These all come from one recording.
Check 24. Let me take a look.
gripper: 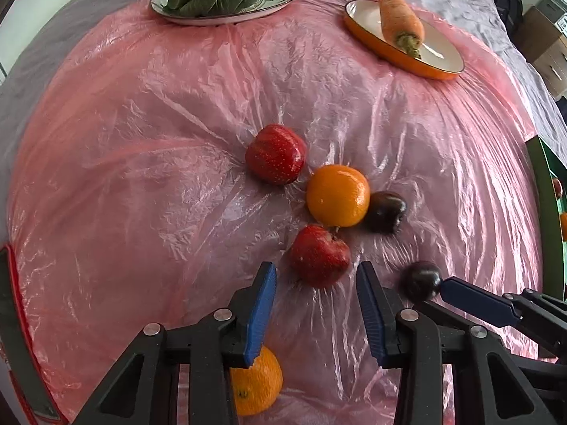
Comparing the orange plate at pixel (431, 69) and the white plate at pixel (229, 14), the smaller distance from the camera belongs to the white plate.
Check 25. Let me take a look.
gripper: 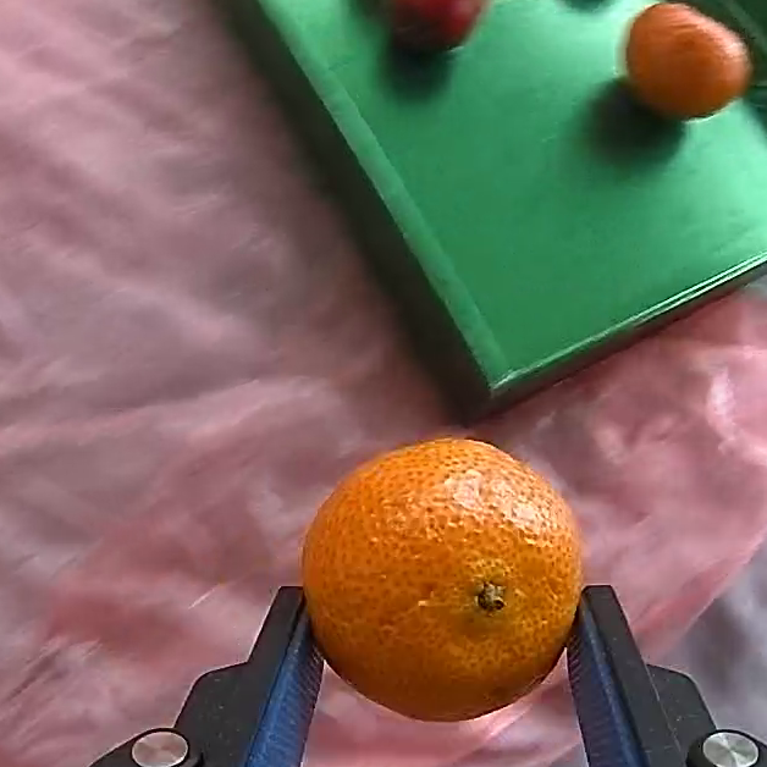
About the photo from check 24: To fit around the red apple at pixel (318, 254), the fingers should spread 3.2 centimetres.
